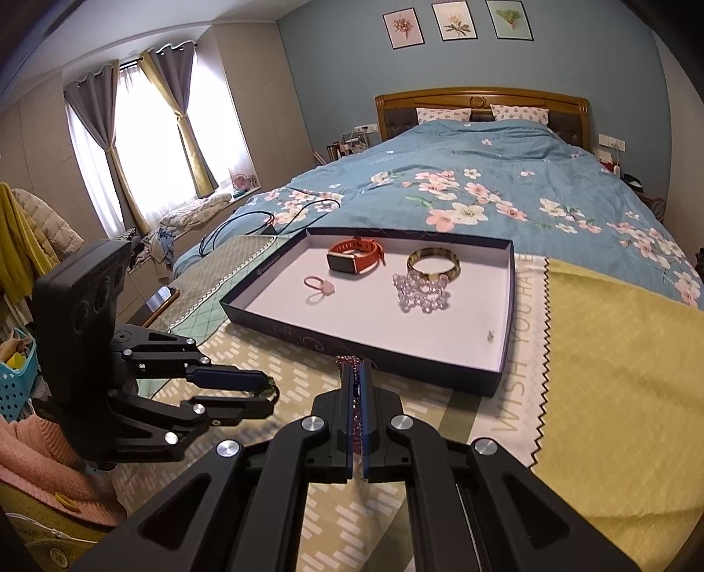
what is distance of the spot at (253,296) to the camera
(in inches) Format: JSON
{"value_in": 13.0}
What's the camera depth reading for the spot at (326,128)? (in inches) Format: JSON
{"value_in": 94.2}
From the camera's point of view, is the spot at (443,129) more than 100 inches away? Format: JSON
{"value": false}
How far would I have to move to get from the spot at (329,433) to the spot at (185,411) in a straight line? (in inches) Format: JSON
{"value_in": 4.1}
